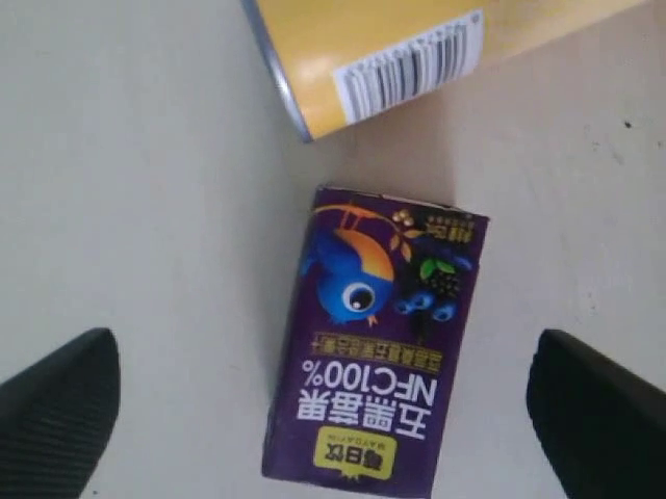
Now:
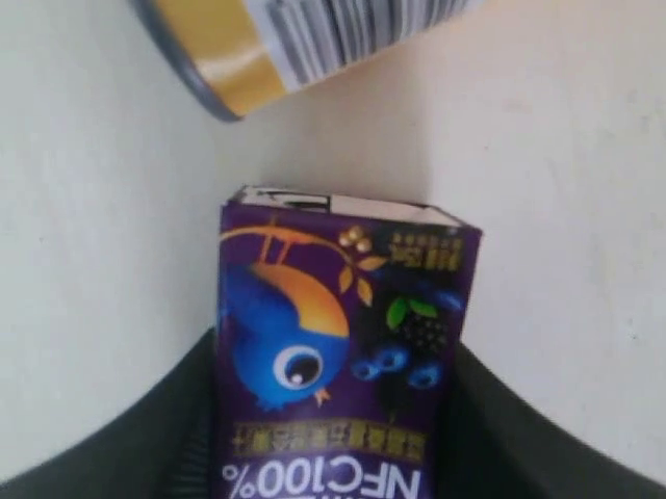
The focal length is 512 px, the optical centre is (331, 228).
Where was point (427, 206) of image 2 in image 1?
[449, 206]
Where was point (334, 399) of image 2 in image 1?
[380, 325]
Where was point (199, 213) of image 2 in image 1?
[279, 207]
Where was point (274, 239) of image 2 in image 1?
[350, 213]
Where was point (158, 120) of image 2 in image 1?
[253, 140]
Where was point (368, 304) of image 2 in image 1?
[408, 261]
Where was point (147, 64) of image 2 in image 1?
[247, 102]
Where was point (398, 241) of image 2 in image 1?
[431, 221]
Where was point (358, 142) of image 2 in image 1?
[396, 157]
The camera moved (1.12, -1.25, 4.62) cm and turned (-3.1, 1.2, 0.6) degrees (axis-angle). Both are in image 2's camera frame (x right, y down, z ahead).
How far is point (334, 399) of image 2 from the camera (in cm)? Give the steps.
In image 1: (380, 325)
Lens distortion: small
With the camera's turn undone = (380, 325) rotated by (3.1, -1.2, -0.6) degrees = (370, 296)
Parallax in y = 296 − 399 = -103 px
Pixels from centre = 296 − 228 = 68 px
Depth = (focal length × move down − pixels from centre × move ahead) ÷ parallax = (512 × (-1.25) − 68 × 4.62) ÷ (-103) = (-640 − 314.16) ÷ (-103) = -954.16 ÷ (-103) = 9.3 cm
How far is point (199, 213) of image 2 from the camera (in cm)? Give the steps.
In image 1: (279, 207)
Lens distortion: small
With the camera's turn undone = (279, 207) rotated by (3.1, -1.2, -0.6) degrees = (268, 180)
Parallax in x = 268 − 199 = 69 px
Pixels from centre = 268 − 331 = -63 px
Depth = (focal length × move right − pixels from centre × move ahead) ÷ parallax = (512 × 1.12 − (-63) × 4.62) ÷ 69 = (573.44 − (-291.06)) ÷ 69 = 864.5 ÷ 69 = 12.5 cm
